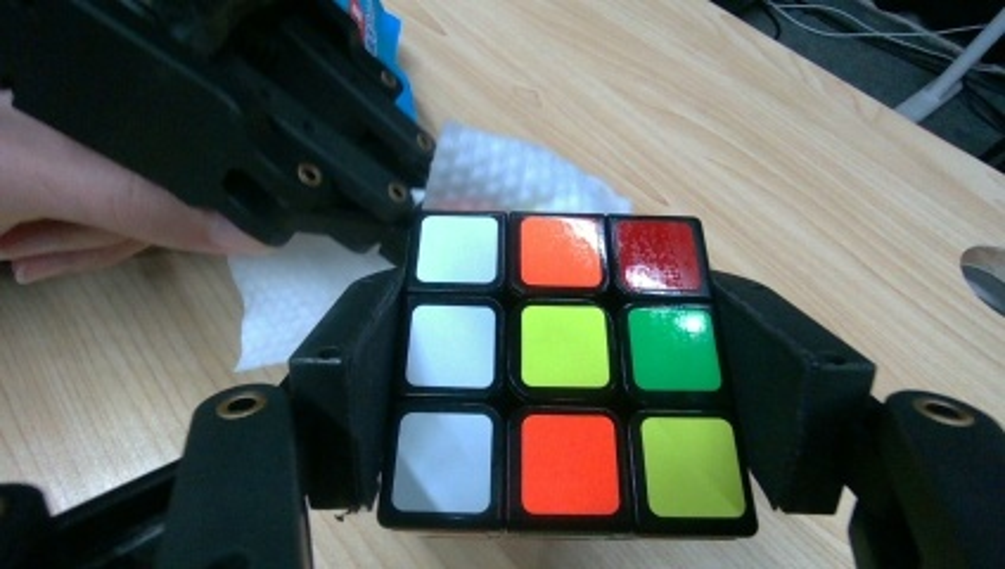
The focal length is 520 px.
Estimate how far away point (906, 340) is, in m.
0.227
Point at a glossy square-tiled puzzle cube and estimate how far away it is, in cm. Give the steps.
Position in the image: (567, 368)
Edge pixels: (399, 370), (726, 377)
Size in the image = √((726 − 399)² + (377 − 370)²) = 327 px
Real size ≈ 4.9 cm
Distance = focal length × real size / size in the image = 520 × 4.9 / 327 = 7.8 cm
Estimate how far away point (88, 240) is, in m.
0.138
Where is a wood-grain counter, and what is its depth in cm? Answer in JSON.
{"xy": [759, 152], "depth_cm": 28.8}
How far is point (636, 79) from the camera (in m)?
0.315
